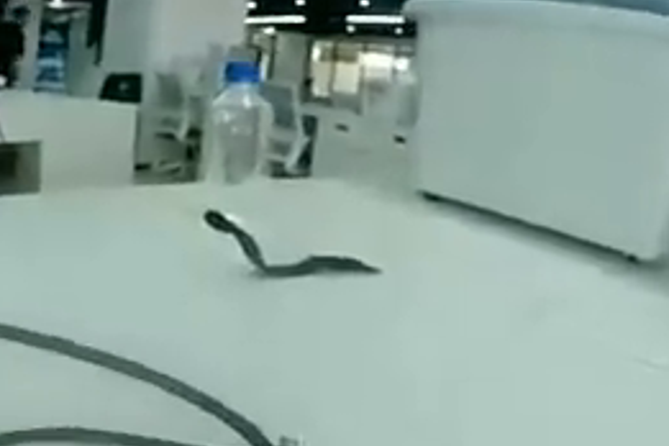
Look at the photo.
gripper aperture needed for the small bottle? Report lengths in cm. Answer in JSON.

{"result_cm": 5.5}

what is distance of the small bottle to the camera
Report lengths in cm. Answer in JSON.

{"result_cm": 46.0}

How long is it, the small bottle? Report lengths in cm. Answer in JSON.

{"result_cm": 11.0}

